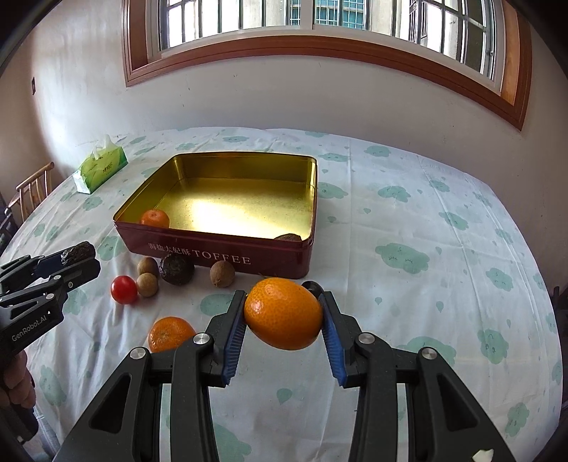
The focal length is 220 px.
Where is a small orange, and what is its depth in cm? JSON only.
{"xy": [283, 313], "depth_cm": 9.3}
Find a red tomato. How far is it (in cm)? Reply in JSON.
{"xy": [123, 289], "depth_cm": 17.1}
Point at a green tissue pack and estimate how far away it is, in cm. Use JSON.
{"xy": [105, 161], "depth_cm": 36.2}
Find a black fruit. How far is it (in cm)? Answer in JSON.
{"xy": [176, 268], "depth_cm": 19.6}
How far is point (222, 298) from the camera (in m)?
0.196
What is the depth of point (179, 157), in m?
0.318
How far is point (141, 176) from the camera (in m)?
0.373
